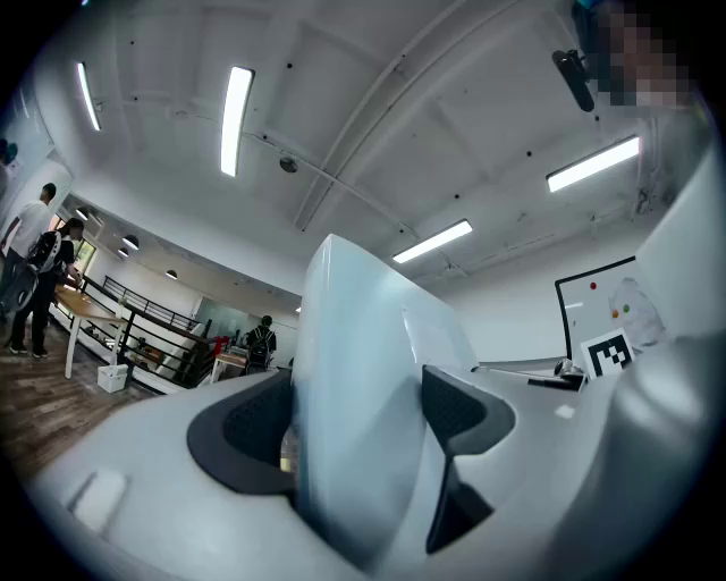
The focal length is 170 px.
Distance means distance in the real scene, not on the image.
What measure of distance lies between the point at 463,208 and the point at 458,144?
3.349 ft

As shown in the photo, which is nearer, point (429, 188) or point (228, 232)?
point (429, 188)

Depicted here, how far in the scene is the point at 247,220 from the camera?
2754mm

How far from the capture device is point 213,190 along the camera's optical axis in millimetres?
2411

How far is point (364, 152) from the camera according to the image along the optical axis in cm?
176.3

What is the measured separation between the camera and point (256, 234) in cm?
282.1

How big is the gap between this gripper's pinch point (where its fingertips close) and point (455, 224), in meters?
2.31

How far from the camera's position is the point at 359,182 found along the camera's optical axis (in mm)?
2343

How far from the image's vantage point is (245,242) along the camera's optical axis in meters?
2.67

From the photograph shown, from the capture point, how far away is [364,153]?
177.3 centimetres

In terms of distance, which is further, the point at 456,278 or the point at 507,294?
the point at 456,278

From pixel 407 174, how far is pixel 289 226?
2403mm

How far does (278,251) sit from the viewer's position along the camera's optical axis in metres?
3.00

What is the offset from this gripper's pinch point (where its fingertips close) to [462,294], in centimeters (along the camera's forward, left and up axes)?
(317.6, -213.9, -7.9)

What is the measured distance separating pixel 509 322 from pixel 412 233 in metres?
2.27

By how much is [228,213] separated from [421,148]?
330.6 centimetres

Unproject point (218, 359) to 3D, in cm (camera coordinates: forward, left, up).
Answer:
(243.9, 255.2, -128.3)

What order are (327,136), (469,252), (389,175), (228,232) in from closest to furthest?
(327,136) → (389,175) → (228,232) → (469,252)

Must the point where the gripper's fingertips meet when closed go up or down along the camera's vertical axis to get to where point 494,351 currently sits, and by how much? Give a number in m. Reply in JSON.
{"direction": "down", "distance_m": 1.032}

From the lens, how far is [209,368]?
257.7cm

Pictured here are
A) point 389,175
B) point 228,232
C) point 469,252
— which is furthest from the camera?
point 469,252

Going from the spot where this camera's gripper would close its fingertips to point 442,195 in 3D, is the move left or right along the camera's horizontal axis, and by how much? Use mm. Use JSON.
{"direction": "right", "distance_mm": 1225}

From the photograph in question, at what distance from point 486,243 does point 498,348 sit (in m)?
1.94

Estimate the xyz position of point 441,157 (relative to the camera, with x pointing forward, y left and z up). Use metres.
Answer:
(1.717, -1.024, 1.645)

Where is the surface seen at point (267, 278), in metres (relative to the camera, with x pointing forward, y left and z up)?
(2.773, 1.618, 0.168)

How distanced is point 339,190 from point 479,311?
127.86 inches

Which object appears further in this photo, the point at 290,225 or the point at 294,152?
the point at 290,225
